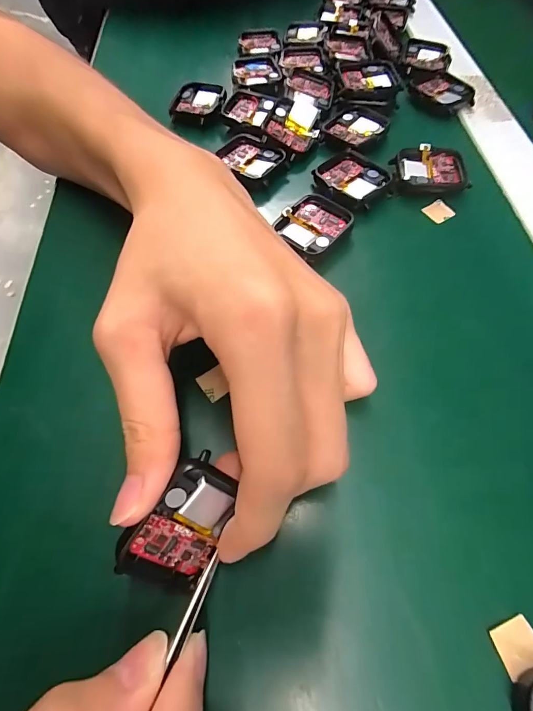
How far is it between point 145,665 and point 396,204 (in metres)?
0.254

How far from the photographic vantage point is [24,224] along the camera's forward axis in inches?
52.60

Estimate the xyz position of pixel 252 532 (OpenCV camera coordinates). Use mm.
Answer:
(-5, 57, 114)

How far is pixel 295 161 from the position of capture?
0.243 meters

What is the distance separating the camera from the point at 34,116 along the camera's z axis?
0.206 m

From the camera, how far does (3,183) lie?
1.296m

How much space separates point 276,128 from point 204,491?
0.782 ft

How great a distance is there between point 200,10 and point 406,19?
7.77 inches

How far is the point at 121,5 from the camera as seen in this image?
0.356 metres

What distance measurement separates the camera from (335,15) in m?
0.336

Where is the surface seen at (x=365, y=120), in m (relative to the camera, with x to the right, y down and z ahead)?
(0.071, -0.168, 0.256)

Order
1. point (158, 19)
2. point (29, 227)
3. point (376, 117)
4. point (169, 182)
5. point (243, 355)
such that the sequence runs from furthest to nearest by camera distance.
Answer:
point (29, 227) > point (158, 19) > point (376, 117) > point (169, 182) > point (243, 355)

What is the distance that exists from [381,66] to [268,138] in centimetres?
11.6

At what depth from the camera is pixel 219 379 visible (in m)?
0.174

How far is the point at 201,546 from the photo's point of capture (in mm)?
132

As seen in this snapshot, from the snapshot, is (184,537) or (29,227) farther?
(29,227)

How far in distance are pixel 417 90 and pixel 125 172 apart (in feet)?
0.802

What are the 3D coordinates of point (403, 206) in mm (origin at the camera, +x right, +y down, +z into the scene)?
(87, -95, 229)

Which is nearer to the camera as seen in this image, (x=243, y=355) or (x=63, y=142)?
(x=243, y=355)

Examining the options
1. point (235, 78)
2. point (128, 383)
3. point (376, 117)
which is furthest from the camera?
point (235, 78)

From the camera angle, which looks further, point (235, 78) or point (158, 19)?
point (158, 19)

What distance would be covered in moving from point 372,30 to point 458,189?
168 millimetres

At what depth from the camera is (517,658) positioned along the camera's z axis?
12.3 centimetres
